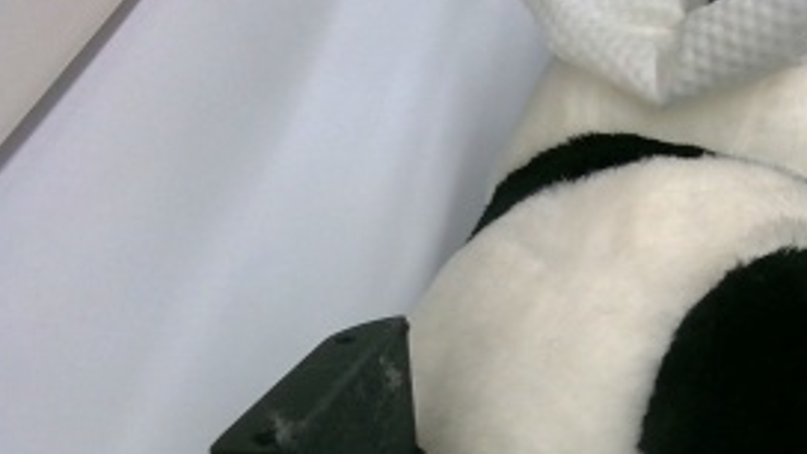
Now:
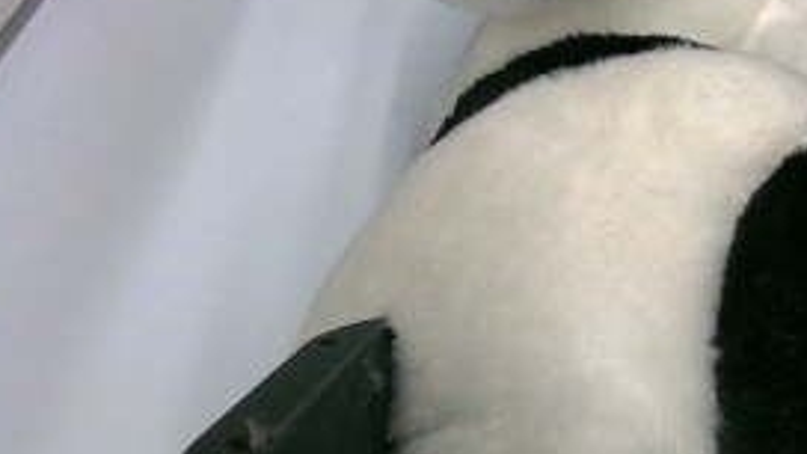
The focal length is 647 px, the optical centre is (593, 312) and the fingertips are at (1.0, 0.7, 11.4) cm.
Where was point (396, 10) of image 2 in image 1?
[477, 11]
